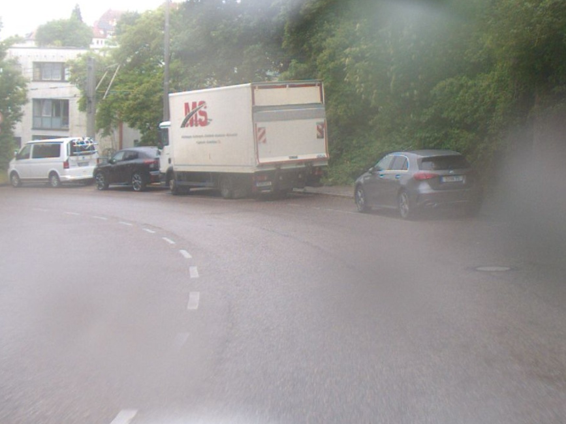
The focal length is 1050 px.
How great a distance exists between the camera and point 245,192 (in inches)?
1310

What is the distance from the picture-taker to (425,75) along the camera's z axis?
3078 cm

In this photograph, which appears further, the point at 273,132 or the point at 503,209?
the point at 273,132

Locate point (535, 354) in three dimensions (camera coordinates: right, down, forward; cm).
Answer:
(192, 103, 801)

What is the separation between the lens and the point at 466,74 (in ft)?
95.2

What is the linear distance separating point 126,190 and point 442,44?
1787 centimetres

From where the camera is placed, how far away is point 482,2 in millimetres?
22876

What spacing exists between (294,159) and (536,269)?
18771mm

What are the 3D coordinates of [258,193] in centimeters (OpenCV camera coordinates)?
(-77, -59, 3418)

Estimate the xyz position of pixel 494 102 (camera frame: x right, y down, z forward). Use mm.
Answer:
(5592, -2747, 27611)

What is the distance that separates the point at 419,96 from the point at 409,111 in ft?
3.62

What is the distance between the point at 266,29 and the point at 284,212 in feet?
104

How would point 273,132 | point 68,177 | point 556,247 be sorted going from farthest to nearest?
1. point 68,177
2. point 273,132
3. point 556,247

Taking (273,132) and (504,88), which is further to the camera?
(273,132)

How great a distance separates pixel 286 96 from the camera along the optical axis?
31.7 metres

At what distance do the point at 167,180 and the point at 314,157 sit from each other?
7.68m

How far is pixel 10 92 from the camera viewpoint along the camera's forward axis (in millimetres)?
50204

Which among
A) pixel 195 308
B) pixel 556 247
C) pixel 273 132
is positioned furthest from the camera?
pixel 273 132

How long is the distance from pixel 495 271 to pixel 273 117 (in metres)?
18.7

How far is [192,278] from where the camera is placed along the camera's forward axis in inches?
528

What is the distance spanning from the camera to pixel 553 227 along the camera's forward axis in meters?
19.3

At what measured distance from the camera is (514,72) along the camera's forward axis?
2435 cm
